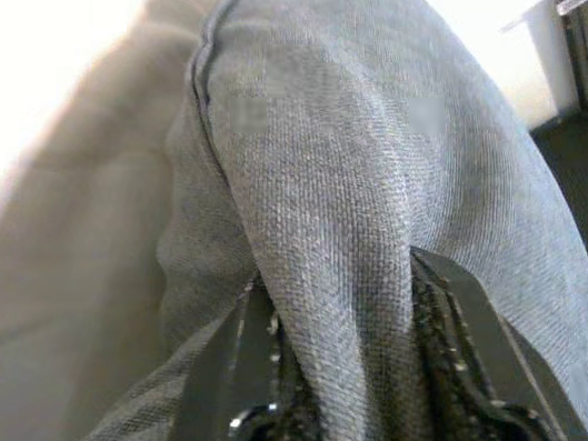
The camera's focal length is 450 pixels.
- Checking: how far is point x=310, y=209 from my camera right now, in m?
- about 0.085 meters
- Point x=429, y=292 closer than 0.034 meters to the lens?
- no
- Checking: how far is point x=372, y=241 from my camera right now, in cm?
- about 8.1 centimeters
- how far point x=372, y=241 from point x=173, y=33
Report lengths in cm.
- about 17.9 centimeters
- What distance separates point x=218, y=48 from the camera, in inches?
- about 6.1 inches
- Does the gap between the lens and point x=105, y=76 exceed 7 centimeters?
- yes
